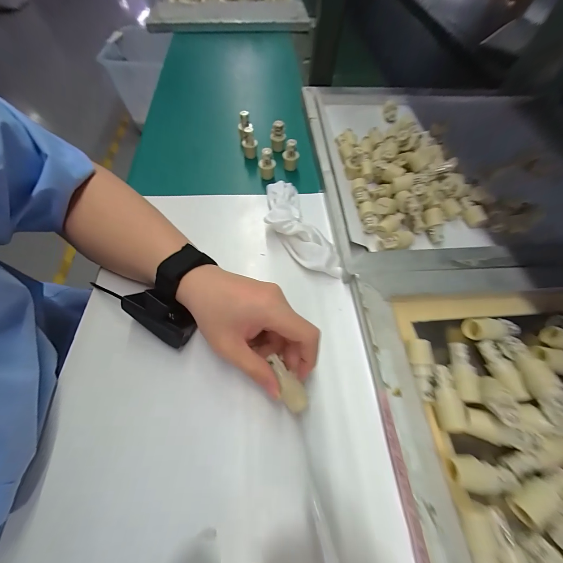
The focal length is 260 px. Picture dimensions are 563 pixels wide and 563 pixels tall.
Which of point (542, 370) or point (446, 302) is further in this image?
point (446, 302)

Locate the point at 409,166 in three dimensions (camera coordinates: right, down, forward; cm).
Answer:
(18.1, -16.3, 36.3)

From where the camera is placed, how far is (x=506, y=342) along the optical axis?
260mm

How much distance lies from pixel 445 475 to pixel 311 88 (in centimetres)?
58.8

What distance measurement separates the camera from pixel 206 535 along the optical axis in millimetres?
195

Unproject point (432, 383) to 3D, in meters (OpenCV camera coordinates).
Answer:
(0.137, 0.092, 0.232)

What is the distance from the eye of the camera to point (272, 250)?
344mm

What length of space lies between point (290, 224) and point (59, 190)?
236 millimetres

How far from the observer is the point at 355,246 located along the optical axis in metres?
0.305

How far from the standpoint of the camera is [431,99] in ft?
1.654

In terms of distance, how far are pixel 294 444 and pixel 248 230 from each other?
0.828 feet

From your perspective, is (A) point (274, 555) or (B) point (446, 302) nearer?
(A) point (274, 555)

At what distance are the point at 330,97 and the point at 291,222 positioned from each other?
34.0 cm

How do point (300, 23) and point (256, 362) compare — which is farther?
point (300, 23)

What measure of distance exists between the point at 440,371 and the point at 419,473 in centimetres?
8.6

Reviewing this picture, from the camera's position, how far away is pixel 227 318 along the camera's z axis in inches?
8.44

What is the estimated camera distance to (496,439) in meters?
0.213

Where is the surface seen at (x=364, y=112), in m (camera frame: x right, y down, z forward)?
(0.166, -0.338, 0.511)

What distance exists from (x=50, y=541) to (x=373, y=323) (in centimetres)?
31.5

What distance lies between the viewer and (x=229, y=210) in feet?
1.148

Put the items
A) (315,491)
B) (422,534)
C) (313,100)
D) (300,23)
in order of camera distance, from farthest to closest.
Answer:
(300,23) → (313,100) → (315,491) → (422,534)

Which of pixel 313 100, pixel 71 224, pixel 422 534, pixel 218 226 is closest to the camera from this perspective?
pixel 422 534

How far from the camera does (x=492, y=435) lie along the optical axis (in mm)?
214
